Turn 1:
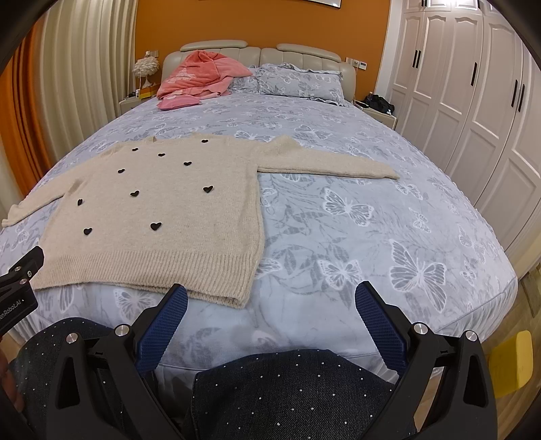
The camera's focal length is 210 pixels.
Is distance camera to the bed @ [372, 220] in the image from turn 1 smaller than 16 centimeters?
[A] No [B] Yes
[A]

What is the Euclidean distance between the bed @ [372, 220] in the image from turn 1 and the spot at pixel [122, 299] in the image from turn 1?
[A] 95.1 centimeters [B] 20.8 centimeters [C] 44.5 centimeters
[C]

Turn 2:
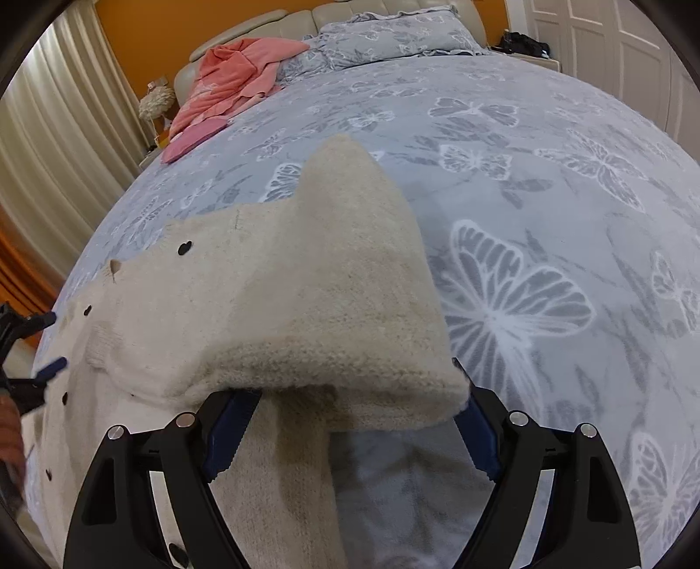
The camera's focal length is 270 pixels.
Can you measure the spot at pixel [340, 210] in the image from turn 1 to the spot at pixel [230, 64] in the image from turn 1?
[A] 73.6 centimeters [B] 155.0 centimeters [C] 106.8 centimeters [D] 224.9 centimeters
[B]

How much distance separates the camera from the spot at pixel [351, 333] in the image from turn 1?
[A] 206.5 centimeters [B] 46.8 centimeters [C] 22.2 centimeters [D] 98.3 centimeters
[C]

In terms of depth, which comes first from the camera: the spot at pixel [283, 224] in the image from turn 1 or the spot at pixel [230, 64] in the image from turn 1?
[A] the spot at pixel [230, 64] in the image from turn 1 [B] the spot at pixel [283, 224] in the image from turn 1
[B]

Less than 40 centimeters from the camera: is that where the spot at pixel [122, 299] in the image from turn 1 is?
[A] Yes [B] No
[A]

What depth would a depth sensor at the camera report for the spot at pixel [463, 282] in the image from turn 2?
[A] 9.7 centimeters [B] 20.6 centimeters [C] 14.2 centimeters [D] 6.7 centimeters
[C]

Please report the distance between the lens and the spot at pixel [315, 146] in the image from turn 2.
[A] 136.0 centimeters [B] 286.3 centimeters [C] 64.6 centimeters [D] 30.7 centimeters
[D]

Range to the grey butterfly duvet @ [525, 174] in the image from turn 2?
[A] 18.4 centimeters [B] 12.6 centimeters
[A]

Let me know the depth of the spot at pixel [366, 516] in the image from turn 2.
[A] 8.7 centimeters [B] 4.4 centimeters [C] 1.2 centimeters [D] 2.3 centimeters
[A]

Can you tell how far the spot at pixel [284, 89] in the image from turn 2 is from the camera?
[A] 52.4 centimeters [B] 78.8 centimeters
[B]

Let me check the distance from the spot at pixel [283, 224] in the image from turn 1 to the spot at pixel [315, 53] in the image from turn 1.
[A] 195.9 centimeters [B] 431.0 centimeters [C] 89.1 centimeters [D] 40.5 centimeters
[A]

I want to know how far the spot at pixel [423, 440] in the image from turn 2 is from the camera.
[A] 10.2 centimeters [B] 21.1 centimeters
[A]

